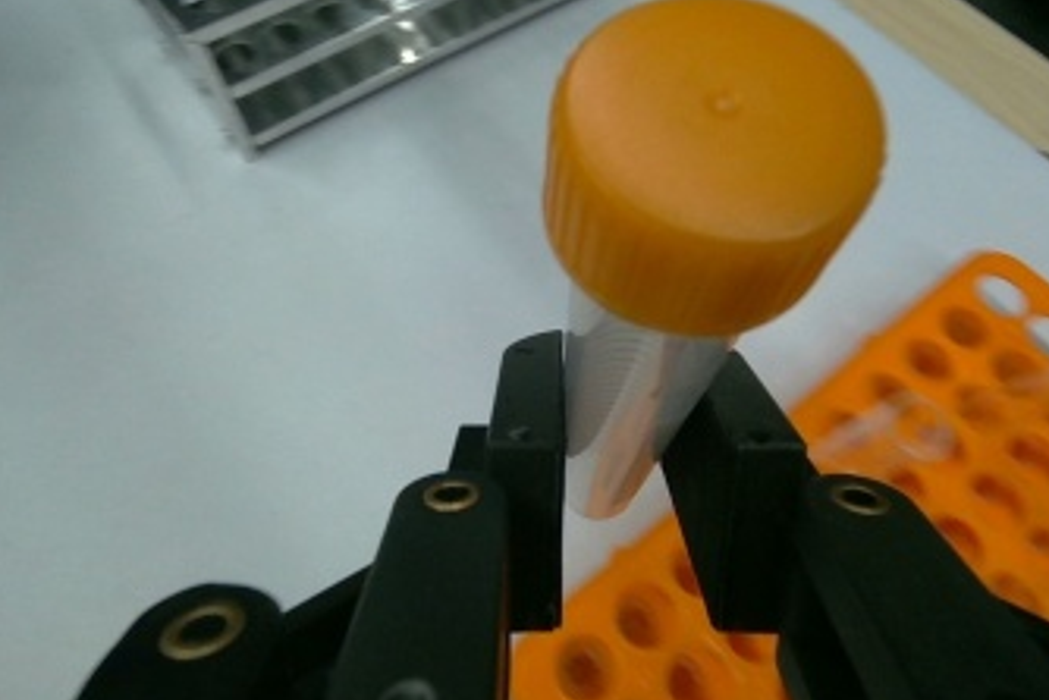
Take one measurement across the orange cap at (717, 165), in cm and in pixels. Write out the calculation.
Actual size ≈ 2.1 cm
Edges: (547, 150), (878, 180)
Size in pixels = √((878 − 547)² + (180 − 150)²) = 332 px
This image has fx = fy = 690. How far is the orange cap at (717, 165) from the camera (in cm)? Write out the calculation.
Depth = focal length × actual size / size in pixels = 690 × 2.1 / 332 = 4.4 cm
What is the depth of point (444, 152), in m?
0.332
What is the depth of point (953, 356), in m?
0.239
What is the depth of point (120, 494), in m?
0.254
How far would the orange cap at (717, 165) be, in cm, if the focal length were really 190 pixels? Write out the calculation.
Depth = focal length × actual size / size in pixels = 190 × 2.1 / 332 = 1.2 cm
